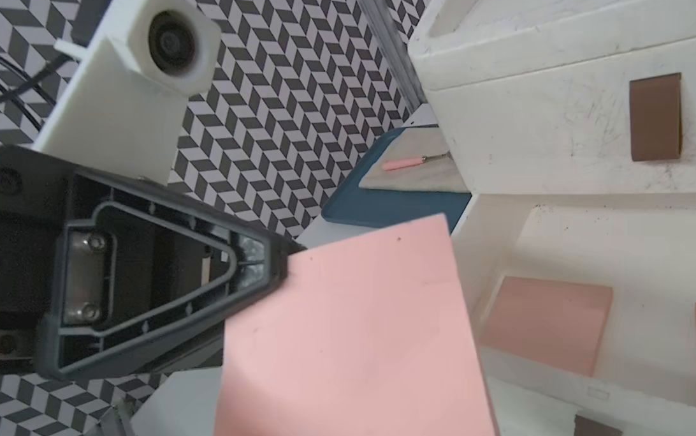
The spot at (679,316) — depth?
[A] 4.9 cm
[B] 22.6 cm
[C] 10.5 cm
[B]
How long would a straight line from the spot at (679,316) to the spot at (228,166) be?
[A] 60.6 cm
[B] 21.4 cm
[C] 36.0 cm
[A]
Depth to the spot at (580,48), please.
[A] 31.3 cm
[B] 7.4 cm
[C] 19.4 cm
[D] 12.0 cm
[C]
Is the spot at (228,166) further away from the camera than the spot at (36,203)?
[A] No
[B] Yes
[B]
